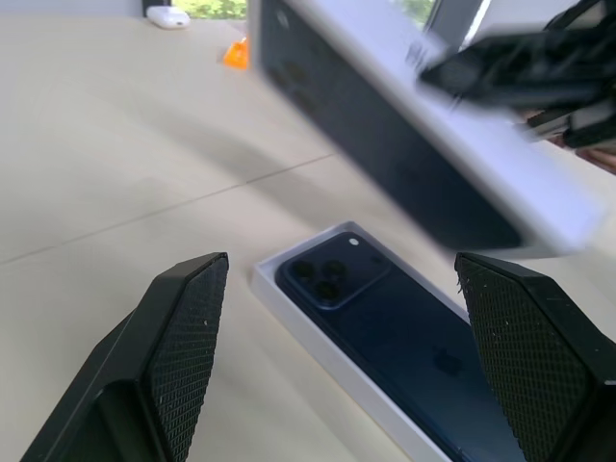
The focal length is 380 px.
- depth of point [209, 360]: 8.6 cm
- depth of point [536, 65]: 12.5 cm
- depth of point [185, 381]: 7.0 cm
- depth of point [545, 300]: 6.9 cm
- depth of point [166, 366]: 6.3 cm
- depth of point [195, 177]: 29.0 cm
